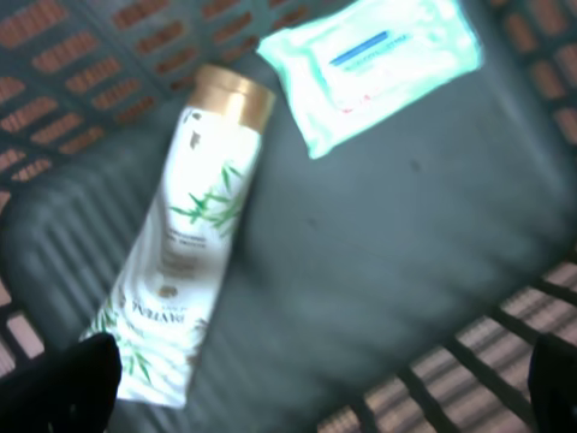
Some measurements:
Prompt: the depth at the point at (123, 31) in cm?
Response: 18.0

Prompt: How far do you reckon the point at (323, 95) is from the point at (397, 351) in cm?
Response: 18.1

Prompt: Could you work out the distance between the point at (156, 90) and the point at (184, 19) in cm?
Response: 5.4

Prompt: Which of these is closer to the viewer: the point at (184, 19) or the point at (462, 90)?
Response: point at (184, 19)

